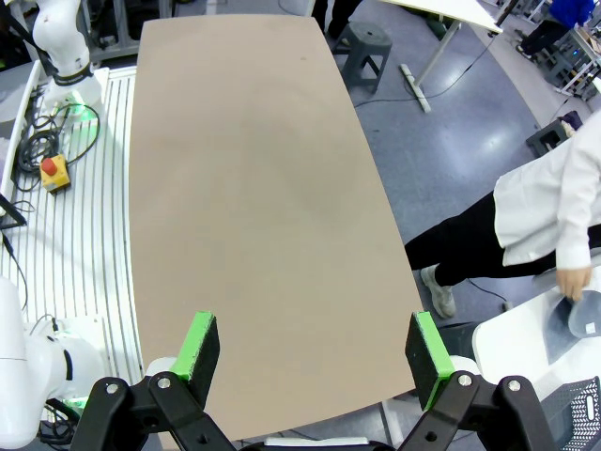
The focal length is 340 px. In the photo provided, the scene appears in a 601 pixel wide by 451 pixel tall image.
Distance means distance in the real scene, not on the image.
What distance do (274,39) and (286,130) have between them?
1.253 feet

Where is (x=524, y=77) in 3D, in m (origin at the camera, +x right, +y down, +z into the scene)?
(2.612, -1.830, 3.091)

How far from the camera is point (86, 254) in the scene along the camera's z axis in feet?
2.396

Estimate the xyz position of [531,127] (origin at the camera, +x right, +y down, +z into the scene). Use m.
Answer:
(2.241, -1.037, 2.688)

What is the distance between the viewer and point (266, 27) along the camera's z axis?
974 millimetres

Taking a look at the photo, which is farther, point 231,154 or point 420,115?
point 420,115

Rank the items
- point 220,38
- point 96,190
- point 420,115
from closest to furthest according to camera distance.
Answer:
point 96,190, point 220,38, point 420,115

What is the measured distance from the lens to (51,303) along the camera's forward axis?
0.660 metres

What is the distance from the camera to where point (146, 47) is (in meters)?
0.839

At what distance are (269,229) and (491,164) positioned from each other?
2248mm

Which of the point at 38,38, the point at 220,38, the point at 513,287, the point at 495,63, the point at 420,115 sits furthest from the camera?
the point at 495,63

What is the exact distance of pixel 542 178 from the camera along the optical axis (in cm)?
75.2

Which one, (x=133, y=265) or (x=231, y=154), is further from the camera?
(x=231, y=154)

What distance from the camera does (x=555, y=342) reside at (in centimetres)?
78.9

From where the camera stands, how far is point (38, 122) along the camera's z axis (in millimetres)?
785

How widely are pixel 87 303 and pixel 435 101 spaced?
8.549ft

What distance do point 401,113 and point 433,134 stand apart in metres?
0.276

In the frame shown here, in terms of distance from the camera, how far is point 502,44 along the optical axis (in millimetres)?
3300

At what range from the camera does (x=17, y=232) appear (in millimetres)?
694

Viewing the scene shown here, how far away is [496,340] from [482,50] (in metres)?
3.593

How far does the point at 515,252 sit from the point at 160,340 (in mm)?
998

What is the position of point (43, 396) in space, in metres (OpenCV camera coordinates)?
(-0.389, 0.246, 0.358)

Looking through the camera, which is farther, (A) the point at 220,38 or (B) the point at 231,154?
(A) the point at 220,38
